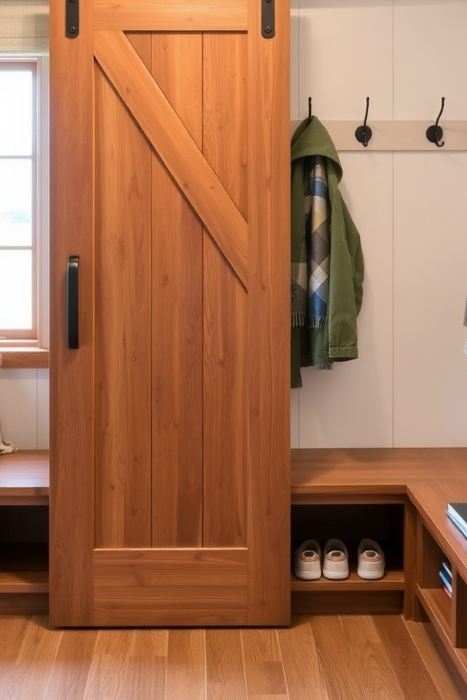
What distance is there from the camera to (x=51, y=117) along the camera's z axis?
323 cm

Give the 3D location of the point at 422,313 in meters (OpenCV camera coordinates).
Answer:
(0.69, -0.14, 3.81)

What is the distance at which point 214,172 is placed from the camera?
3275mm

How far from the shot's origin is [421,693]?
2.96 meters

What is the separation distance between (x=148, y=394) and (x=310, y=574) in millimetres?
837

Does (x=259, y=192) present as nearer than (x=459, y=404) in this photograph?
Yes

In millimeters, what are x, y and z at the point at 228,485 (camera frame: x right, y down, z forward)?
(-17, 436, 3382)

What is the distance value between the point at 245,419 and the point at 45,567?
0.91 m

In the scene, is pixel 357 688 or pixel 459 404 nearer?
pixel 357 688

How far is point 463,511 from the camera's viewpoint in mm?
3035

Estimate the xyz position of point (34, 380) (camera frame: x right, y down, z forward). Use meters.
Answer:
(-0.75, 0.11, 3.84)

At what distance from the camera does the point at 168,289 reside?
3312 millimetres

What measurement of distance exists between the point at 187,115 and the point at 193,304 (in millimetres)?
608

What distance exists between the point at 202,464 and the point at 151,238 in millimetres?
750

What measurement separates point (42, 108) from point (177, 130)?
796 millimetres

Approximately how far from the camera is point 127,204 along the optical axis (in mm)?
3285

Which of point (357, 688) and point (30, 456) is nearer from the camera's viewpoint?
point (357, 688)

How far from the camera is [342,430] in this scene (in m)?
3.84

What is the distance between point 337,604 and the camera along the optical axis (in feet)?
11.8

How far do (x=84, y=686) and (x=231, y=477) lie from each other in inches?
31.0

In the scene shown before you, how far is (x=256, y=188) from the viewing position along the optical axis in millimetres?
3265
